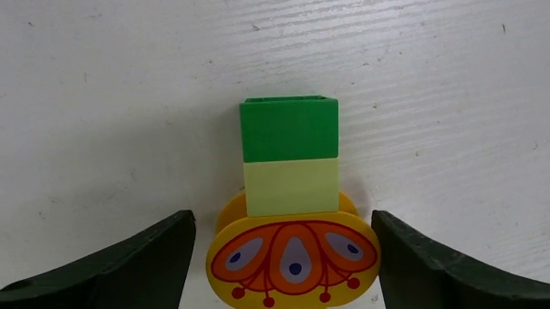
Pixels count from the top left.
gap between jaw tips and the green brick seen at (285,128)?
(A) 9.4 centimeters
(B) 6.6 centimeters
(C) 4.7 centimeters
Answer: (C)
Which direction and how far sideways to align the fingertips with the pale yellow-green brick seen at (286,187), in cm?
Answer: Right: 0.3 centimeters.
